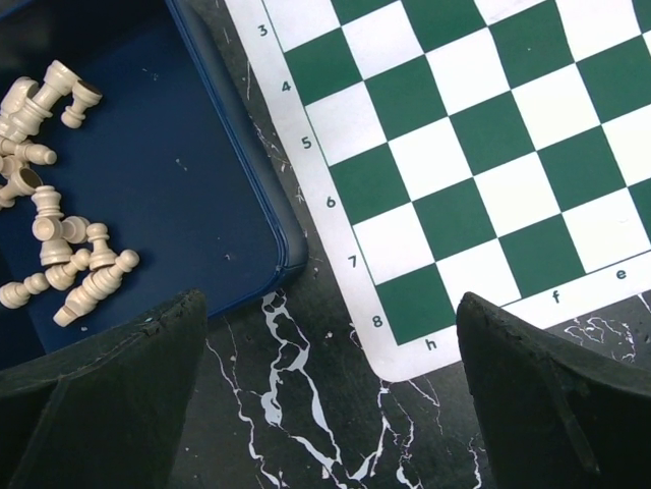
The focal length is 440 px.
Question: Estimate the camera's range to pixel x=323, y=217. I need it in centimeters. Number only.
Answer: 25.8

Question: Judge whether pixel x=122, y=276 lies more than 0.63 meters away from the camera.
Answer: No.

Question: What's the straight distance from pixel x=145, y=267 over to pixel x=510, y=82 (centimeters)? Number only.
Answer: 24.0

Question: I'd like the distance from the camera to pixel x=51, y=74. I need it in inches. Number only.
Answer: 10.3

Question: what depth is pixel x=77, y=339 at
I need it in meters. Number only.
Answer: 0.280

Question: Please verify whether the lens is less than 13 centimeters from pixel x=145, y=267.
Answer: No.

